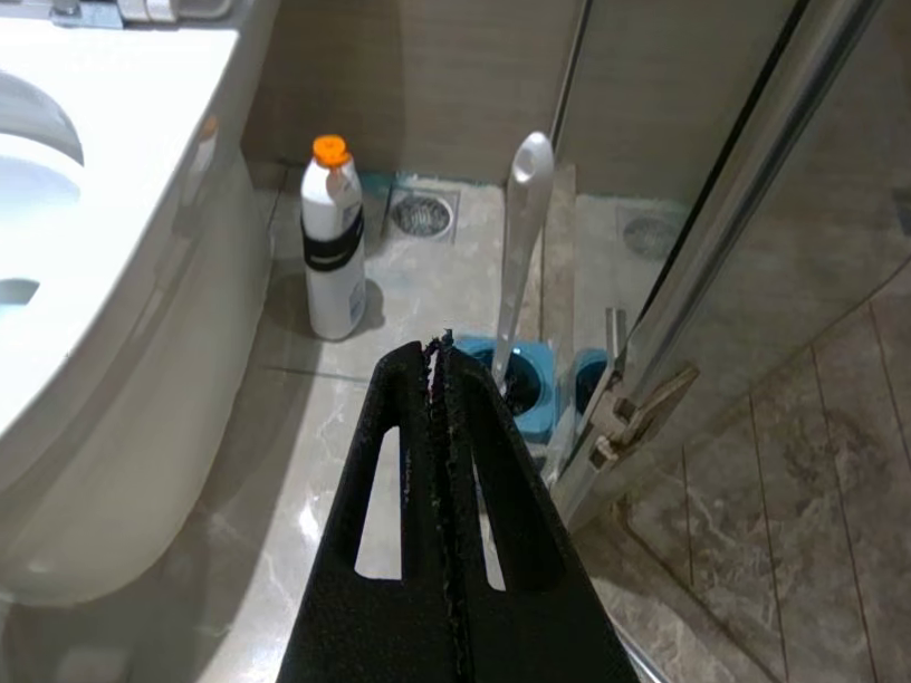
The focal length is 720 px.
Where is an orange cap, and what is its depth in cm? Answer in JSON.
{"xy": [332, 152], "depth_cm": 68.3}
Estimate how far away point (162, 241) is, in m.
0.48
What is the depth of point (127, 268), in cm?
44.2
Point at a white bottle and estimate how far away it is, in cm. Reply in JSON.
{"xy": [332, 196], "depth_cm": 71.0}
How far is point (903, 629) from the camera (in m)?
0.68
